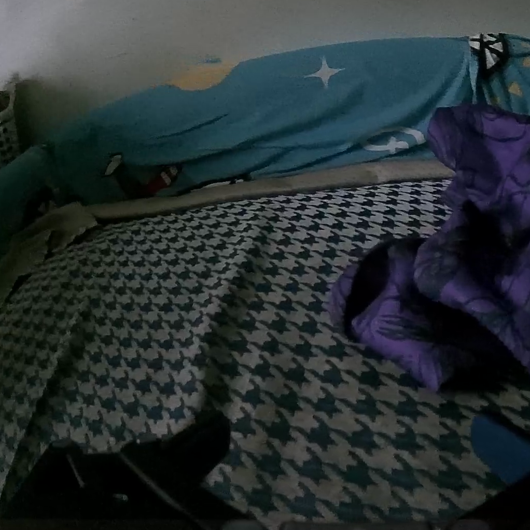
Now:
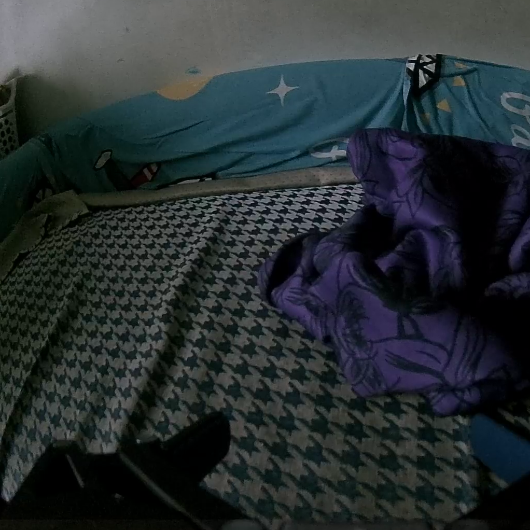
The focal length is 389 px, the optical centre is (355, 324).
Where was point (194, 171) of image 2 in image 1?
[222, 173]
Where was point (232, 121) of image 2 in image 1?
[264, 111]
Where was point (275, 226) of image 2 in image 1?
[334, 233]
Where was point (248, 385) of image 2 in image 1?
[334, 460]
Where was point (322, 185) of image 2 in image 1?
[382, 183]
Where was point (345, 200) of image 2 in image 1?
[415, 199]
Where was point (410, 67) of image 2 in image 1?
[475, 46]
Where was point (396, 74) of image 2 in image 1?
[458, 54]
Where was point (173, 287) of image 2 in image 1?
[208, 316]
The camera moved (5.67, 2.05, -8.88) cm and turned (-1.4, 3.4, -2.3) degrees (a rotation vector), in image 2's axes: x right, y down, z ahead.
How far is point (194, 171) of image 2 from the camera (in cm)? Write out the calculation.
In image 1: (222, 173)
Lens distortion: too large to triangulate
Depth by eye ≈ 54.0 cm
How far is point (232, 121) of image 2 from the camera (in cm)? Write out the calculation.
In image 1: (264, 111)
Lens distortion: too large to triangulate
Depth by eye ≈ 50.0 cm
